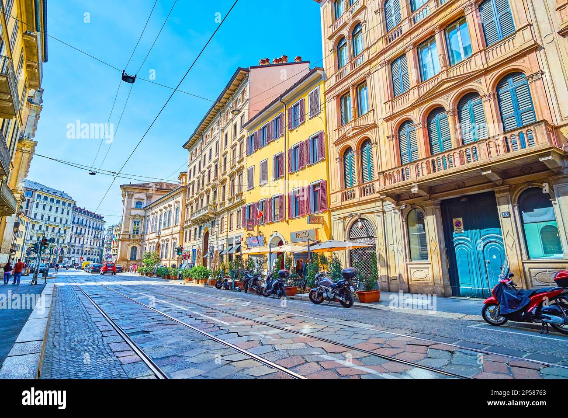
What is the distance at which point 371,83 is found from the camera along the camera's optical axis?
1534 cm

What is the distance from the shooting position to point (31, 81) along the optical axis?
19953mm

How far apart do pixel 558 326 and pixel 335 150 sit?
13.0 meters

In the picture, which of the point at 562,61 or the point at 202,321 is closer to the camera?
the point at 202,321

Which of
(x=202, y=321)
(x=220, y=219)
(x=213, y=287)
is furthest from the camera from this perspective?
(x=220, y=219)

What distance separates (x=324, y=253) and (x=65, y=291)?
45.5 ft

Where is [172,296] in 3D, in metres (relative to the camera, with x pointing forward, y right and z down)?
(12.54, -4.87, 3.82)

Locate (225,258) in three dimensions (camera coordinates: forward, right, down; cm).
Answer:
(2803, -575, 485)

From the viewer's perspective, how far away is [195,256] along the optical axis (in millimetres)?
33500

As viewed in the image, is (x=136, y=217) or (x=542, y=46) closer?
(x=542, y=46)

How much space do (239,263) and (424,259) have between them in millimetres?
10659

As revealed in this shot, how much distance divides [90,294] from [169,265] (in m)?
29.0

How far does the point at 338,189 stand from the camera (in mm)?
16172

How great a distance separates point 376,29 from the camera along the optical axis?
1557cm

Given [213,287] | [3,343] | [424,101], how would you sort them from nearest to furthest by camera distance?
[3,343]
[424,101]
[213,287]

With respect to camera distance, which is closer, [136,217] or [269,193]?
[269,193]

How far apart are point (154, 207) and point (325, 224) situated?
1655 inches

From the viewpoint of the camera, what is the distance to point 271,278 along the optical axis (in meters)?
13.9

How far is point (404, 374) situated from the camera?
328cm

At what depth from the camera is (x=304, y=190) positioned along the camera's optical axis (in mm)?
18688

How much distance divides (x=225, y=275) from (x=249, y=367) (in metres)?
16.1

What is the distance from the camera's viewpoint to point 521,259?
30.2 feet
